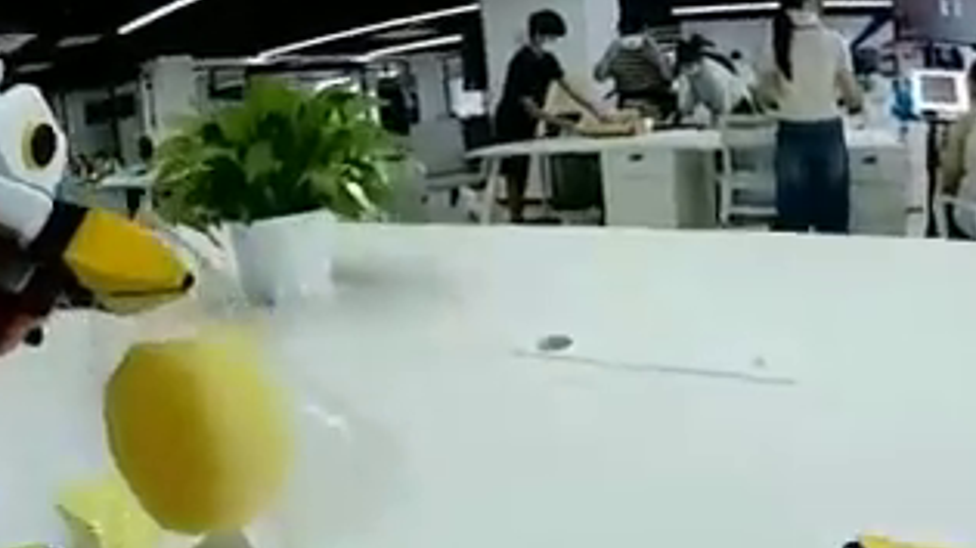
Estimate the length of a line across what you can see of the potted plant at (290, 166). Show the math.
Actual size ≈ 26.4 cm
Endpoints: (230, 231), (357, 96)
Apparent size = √((357 − 230)² + (231 − 96)²) = 185 px
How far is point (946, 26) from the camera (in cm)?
222.3
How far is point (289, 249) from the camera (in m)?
0.891
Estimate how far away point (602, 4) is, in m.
5.207
